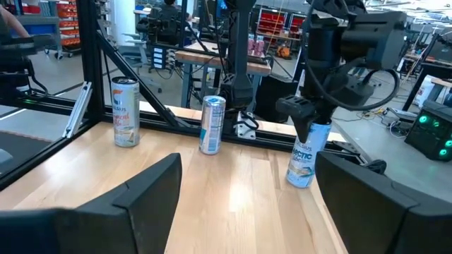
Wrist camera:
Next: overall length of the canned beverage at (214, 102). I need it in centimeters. Around 14.0 cm, longest side.
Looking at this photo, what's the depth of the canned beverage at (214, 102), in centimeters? Looks like 51.0 cm.
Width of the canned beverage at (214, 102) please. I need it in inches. Around 1.9 in across.
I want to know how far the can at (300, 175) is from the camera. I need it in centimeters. Depth: 48.7 cm.
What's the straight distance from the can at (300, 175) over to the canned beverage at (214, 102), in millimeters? That's roughly 243 mm.
